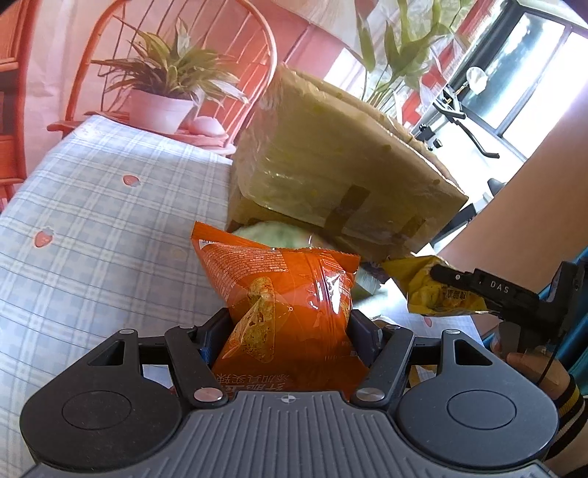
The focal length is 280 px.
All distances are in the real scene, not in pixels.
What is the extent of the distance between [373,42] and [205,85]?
39.6 centimetres

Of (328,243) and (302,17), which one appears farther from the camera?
(302,17)

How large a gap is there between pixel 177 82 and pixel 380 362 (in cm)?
55.9

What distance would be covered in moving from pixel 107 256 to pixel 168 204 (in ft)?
0.388

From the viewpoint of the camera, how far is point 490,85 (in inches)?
49.58

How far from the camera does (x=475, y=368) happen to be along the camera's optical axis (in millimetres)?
62

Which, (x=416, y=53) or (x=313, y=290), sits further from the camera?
(x=416, y=53)

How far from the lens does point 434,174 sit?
11.33 inches

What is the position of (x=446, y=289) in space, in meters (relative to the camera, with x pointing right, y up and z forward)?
(0.186, -0.048, 0.284)

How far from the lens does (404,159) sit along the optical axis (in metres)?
0.273

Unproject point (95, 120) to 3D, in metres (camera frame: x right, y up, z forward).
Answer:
(-0.364, 0.243, 0.380)

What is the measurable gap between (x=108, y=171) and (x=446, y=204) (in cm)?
47.5

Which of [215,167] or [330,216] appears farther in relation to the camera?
[215,167]

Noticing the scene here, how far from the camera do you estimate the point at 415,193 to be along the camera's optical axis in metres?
0.309

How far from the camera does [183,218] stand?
13.21 inches

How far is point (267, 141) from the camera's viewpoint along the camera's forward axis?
266 mm

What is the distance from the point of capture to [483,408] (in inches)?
1.80

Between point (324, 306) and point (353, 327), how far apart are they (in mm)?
18

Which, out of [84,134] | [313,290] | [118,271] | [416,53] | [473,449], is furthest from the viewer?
[416,53]

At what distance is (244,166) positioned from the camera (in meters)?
0.327

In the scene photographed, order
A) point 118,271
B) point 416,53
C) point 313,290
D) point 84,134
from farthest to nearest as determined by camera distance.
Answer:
point 416,53
point 84,134
point 118,271
point 313,290

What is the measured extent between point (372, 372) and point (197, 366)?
0.051m

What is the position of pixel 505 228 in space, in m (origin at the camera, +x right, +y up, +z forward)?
(0.572, 0.056, 0.559)
